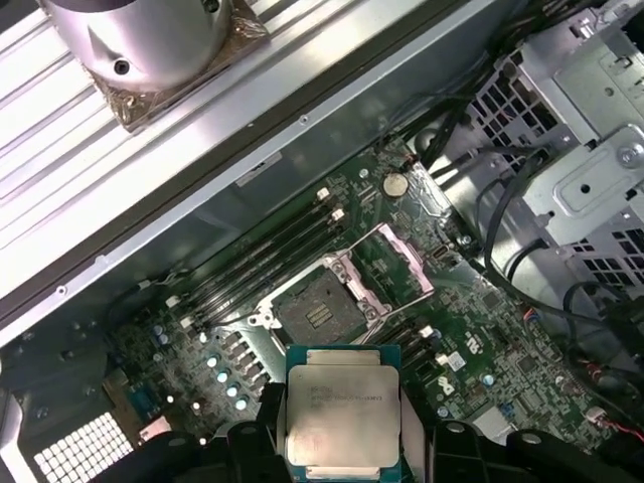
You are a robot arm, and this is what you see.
Q: Hey, which is nearer the camera, pixel (x=621, y=32) or pixel (x=467, y=448)?
A: pixel (x=467, y=448)
Q: Checking: how far is pixel (x=509, y=38) from my camera right now?
A: 274 mm
Q: What distance is pixel (x=452, y=104) from the camera at?
A: 350 mm
Q: Can you estimate how far pixel (x=621, y=32) is from pixel (x=509, y=38)?
A: 66 mm
Q: Compute the norm of the vector from pixel (x=581, y=399) to pixel (x=460, y=305).
A: 122 mm
